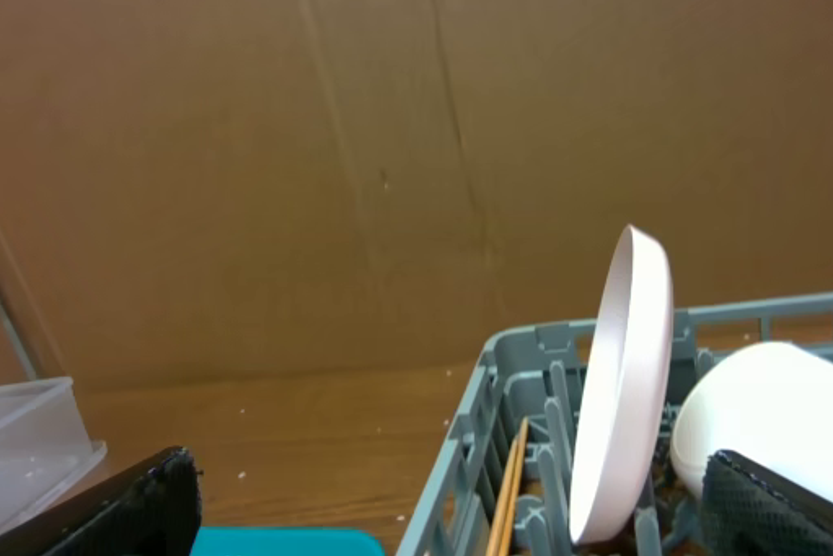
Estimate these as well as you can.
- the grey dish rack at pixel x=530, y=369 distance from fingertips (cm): 38.9
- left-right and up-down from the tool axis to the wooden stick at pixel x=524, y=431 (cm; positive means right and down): 6.3, 23.3
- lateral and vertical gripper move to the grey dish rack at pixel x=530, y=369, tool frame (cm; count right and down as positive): 7.1, 19.6
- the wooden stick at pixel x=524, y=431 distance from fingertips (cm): 37.7
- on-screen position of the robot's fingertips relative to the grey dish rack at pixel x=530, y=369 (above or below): below
